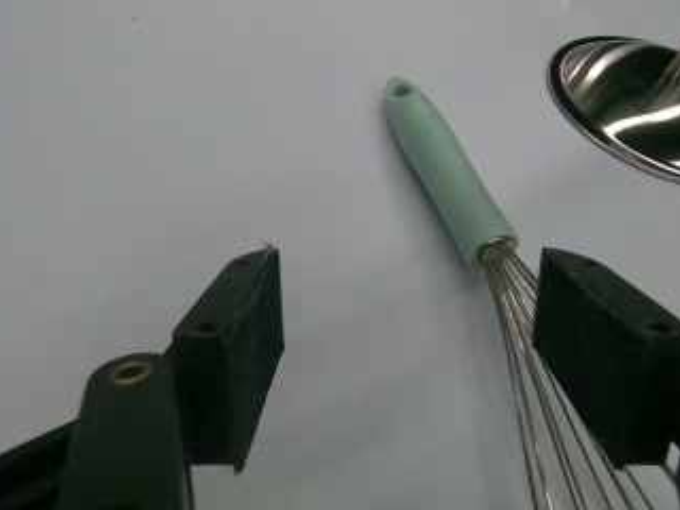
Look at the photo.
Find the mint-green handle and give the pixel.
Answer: x=449, y=185
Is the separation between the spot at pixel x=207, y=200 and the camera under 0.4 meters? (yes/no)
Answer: yes
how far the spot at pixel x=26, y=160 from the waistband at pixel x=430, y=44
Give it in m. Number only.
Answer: no waistband in view
